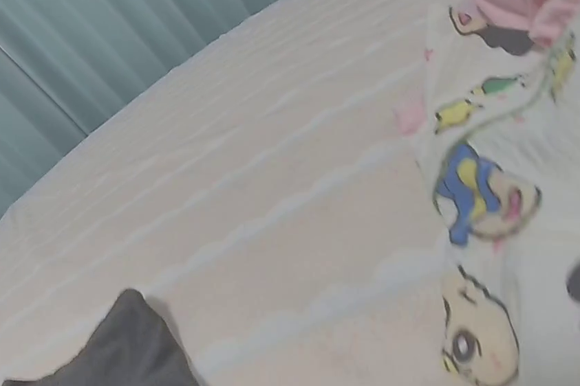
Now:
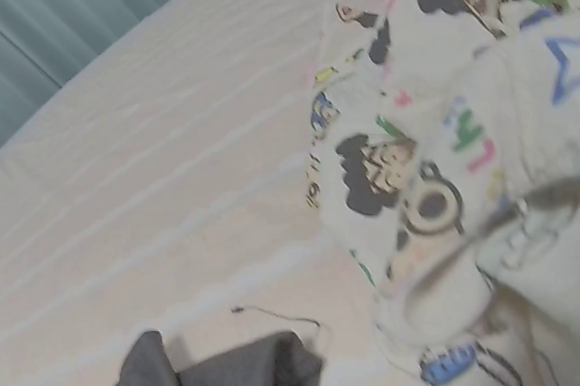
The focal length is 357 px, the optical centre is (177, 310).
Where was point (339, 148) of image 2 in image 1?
[569, 276]
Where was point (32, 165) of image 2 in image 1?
[37, 221]
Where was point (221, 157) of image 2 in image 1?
[267, 241]
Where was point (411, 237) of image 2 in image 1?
moved
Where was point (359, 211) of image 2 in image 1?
out of view
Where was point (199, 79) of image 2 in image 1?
[233, 125]
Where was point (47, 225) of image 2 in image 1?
[29, 305]
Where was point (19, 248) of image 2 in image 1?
out of view
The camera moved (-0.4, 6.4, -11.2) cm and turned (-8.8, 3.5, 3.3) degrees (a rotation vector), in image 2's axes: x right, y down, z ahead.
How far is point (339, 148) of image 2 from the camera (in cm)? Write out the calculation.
Match in image 1: (569, 276)
Lens distortion: too large to triangulate
Depth by eye ≈ 16.6 cm
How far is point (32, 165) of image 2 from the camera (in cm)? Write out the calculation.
Match in image 1: (37, 221)
Lens distortion: too large to triangulate
Depth by eye ≈ 69.4 cm
